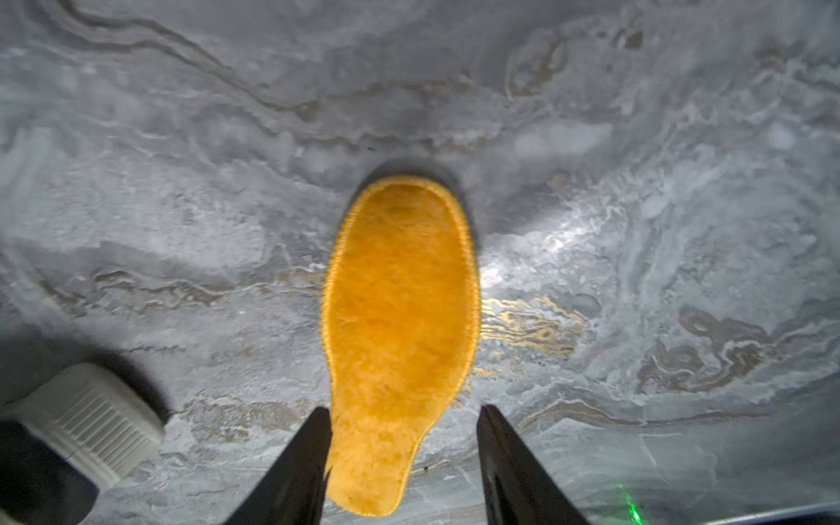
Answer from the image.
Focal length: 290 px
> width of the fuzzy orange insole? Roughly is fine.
8 centimeters
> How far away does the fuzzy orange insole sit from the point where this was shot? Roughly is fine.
14 centimeters
